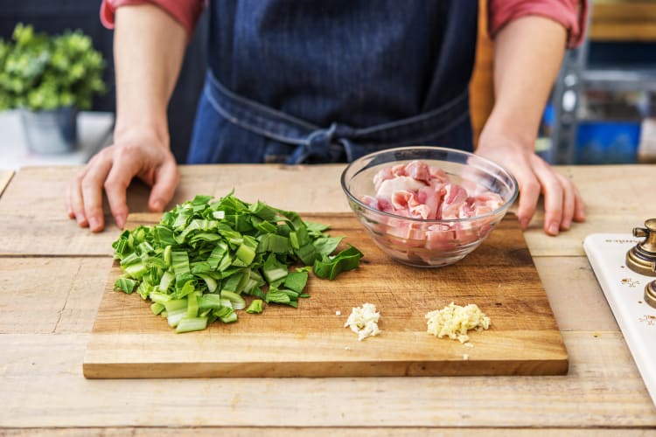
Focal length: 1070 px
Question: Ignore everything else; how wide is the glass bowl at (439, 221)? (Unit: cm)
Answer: 15.2

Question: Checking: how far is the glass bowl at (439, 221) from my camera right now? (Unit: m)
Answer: 0.944

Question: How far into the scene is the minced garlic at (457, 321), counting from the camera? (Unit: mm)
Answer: 907

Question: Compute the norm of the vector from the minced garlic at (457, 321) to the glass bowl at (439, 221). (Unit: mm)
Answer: 93

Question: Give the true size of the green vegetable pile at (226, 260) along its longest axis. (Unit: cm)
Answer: 21.3

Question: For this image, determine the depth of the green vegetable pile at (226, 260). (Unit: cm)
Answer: 95.5

